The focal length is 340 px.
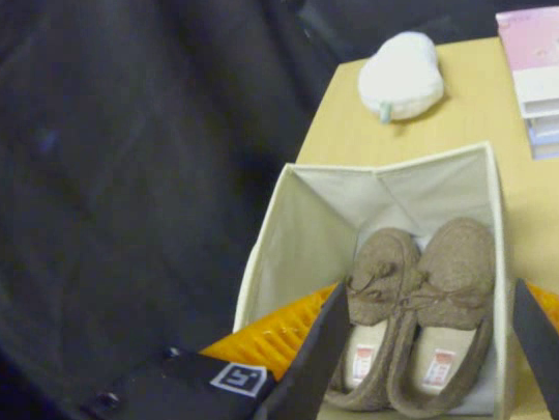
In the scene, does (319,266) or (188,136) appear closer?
(319,266)

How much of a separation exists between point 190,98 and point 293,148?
0.308 m

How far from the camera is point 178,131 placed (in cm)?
57.3

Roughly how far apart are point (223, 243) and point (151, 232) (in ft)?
0.523

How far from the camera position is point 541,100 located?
27.0cm

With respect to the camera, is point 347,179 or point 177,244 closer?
point 347,179

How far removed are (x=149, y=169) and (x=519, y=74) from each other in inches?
22.41

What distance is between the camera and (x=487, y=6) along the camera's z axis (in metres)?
0.511

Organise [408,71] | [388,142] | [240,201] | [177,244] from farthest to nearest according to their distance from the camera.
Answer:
[240,201] → [177,244] → [388,142] → [408,71]

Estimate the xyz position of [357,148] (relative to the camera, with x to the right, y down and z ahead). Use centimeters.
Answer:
(12.7, -11.5, 54.2)

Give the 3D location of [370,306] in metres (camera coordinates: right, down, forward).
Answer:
(0.080, 0.108, 0.312)

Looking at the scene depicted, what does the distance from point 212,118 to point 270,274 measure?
1.420ft

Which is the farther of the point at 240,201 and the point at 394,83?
the point at 240,201

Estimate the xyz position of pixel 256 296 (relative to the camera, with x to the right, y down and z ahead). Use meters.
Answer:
(-0.025, 0.081, 0.281)

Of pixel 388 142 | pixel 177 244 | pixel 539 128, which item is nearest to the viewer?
pixel 539 128

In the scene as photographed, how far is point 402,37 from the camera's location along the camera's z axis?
0.494 metres

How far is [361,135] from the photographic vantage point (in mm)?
556

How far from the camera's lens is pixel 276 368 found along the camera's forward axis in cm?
9.7

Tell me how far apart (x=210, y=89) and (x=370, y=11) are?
427mm

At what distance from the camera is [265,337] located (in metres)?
0.116

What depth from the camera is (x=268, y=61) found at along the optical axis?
0.712 metres

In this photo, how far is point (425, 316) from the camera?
10.76 inches

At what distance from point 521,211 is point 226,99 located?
572 millimetres
